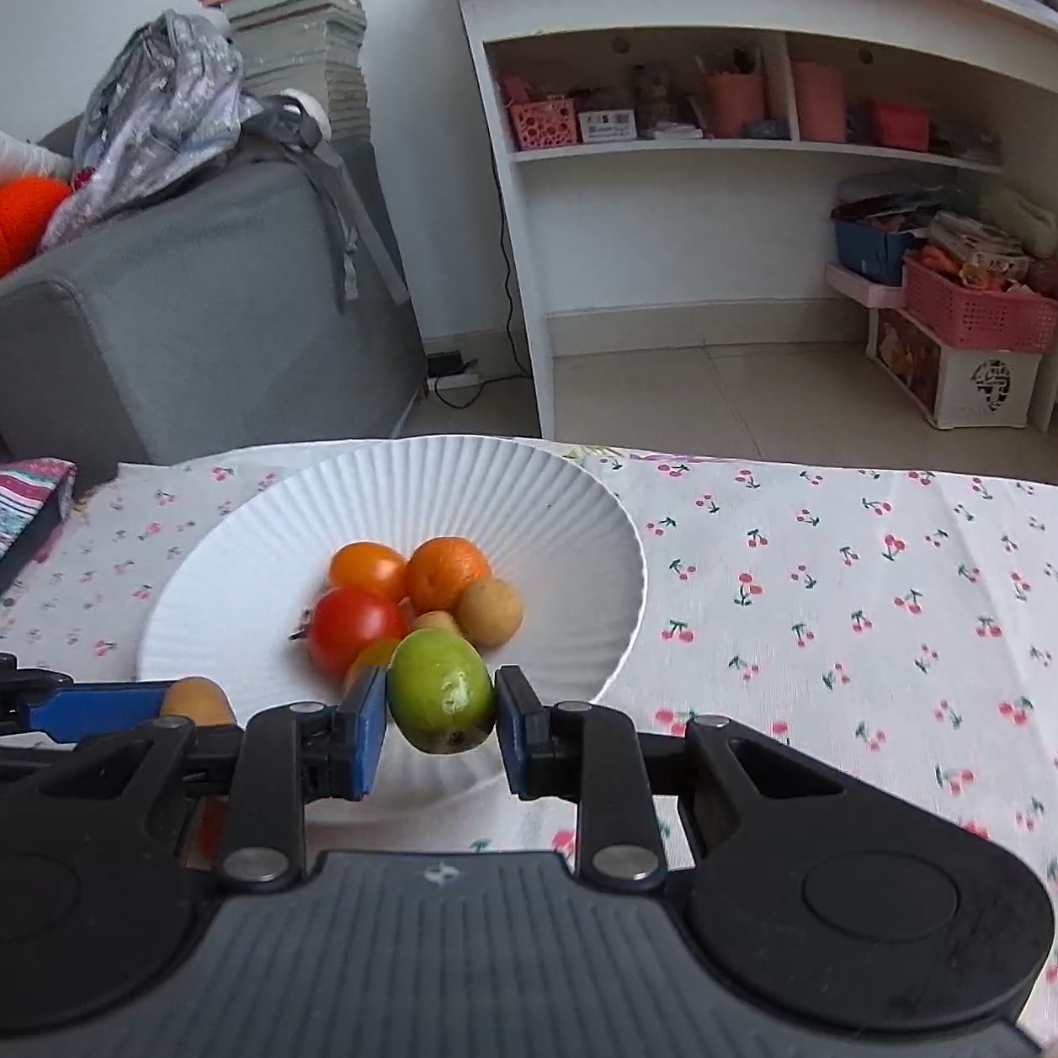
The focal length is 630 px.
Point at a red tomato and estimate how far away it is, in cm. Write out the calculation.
Position in the image: (348, 619)
Endpoints: (309, 651), (387, 600)
Apparent size = √((387 - 309)² + (651 - 600)²) = 93 px
Physical size ≈ 3.7 cm
Depth = focal length × physical size / apparent size = 630 × 3.7 / 93 = 25.1 cm
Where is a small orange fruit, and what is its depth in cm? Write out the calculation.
Position in the image: (442, 566)
Endpoints: (411, 601), (472, 543)
Apparent size = √((472 - 411)² + (601 - 543)²) = 84 px
Physical size ≈ 3.4 cm
Depth = focal length × physical size / apparent size = 630 × 3.4 / 84 = 25.5 cm
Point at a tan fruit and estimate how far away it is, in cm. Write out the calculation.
Position in the image: (488, 611)
Endpoints: (466, 588), (513, 635)
Apparent size = √((513 - 466)² + (635 - 588)²) = 66 px
Physical size ≈ 2.5 cm
Depth = focal length × physical size / apparent size = 630 × 2.5 / 66 = 23.9 cm
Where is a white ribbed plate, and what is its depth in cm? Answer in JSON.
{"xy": [550, 528], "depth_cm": 26.9}
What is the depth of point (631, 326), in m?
1.185
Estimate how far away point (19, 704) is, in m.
0.153
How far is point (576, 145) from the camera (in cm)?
83.9
